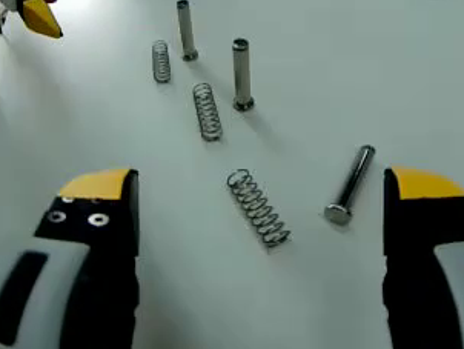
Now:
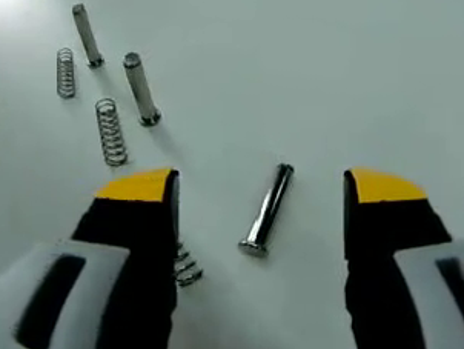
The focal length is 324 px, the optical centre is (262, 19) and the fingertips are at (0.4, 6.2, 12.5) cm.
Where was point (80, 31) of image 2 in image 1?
[181, 24]
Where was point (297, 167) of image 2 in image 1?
[377, 150]
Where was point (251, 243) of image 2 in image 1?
[338, 207]
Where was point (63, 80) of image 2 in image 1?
[159, 67]
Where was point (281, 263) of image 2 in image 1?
[358, 231]
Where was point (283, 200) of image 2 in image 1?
[363, 177]
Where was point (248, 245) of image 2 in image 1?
[335, 209]
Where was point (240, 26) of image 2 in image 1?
[323, 37]
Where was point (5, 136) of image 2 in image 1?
[94, 110]
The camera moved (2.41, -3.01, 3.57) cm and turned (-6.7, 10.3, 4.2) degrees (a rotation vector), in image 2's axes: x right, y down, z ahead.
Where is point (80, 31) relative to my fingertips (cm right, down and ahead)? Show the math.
Match in image 1: (181, 24)
Lens distortion: large, but it has little effect on this depth
With the camera's turn undone = (181, 24) rotated by (6.7, -10.3, -4.2) degrees = (114, -6)
Parallax in y = -6 - 31 = -37 px
Pixels from centre = -6 - 19 = -25 px
Depth = (focal length × move down - pixels from centre × move ahead) / parallax = (324 × (-3.01) - (-25) × 3.57) / (-37) = (-975.24 - (-89.25)) / (-37) = -885.99 / (-37) = 23.9 cm
Right of the camera ≈ -15.2 cm
Down from the camera ≈ 1.0 cm
Offset = (right, down, depth) - fingertips = (-15.2, 1.0, 23.9) - (0.4, 6.2, 12.5) = (-15.6, -5.2, 11.4) cm
Between the fingers? no
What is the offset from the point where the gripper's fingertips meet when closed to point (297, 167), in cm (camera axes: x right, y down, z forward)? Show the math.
Match in image 1: (377, 150)
Lens distortion: large, but it has little effect on this depth
With the camera's turn undone = (377, 150) rotated by (6.7, -10.3, -4.2) degrees = (319, 97)
Parallax in y = 97 - 167 = -70 px
Pixels from centre = 97 - 19 = 78 px
Depth = (focal length × move down - pixels from centre × move ahead) / parallax = (324 × (-3.01) - 78 × 3.57) / (-70) = (-975.24 - 278.46) / (-70) = -1253.7 / (-70) = 17.9 cm
Right of the camera ≈ 2.1 cm
Down from the camera ≈ 8.9 cm
Offset = (right, down, depth) - fingertips = (2.1, 8.9, 17.9) - (0.4, 6.2, 12.5) = (1.7, 2.7, 5.4) cm
Between the fingers? no
